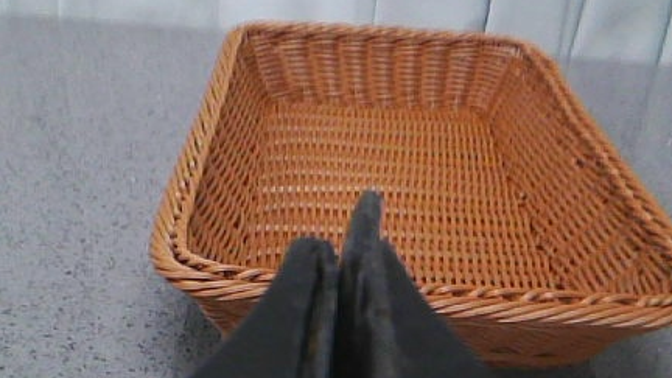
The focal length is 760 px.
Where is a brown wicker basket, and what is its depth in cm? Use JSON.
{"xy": [528, 234], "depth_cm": 45.2}
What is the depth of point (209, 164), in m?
0.410
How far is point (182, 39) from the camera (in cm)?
74.0
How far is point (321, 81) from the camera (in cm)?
59.7
